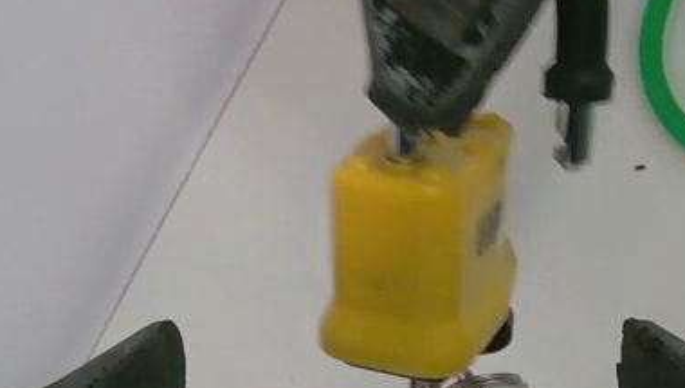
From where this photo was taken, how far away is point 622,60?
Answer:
Approx. 430 millimeters.
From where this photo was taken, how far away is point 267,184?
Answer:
Approx. 635 millimeters.
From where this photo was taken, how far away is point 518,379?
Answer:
Approx. 397 millimeters.
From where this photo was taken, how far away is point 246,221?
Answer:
Approx. 641 millimeters.
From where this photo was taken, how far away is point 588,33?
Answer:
Approx. 109 millimeters.
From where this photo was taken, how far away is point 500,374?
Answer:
Approx. 416 millimeters.
